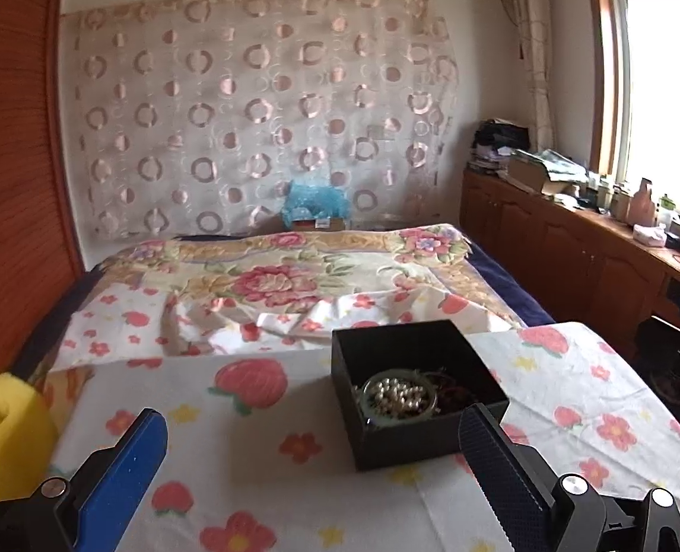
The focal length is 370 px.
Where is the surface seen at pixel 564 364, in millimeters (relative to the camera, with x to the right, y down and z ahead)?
(287, 105, 389)

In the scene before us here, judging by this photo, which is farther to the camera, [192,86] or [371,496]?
[192,86]

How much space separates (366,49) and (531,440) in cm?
212.5

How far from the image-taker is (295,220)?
2.07m

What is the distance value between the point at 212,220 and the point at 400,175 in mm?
1160

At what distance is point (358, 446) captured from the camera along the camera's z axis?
0.861 feet

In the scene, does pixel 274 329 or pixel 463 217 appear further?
pixel 463 217

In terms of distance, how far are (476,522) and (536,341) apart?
0.940 feet

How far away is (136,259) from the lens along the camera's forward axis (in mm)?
1197

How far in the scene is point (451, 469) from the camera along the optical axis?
0.873 feet

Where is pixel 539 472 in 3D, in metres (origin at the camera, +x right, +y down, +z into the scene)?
(0.048, 0.045, 0.068)

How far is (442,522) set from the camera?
22.1 centimetres

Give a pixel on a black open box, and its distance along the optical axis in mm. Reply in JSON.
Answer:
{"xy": [425, 426], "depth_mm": 250}

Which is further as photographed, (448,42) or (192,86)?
(448,42)

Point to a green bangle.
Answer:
(395, 415)

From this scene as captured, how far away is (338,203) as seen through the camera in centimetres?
211.2

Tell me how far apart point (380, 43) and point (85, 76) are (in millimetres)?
1722

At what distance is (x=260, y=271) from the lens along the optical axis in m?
1.25

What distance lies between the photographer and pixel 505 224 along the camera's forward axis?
6.289 feet
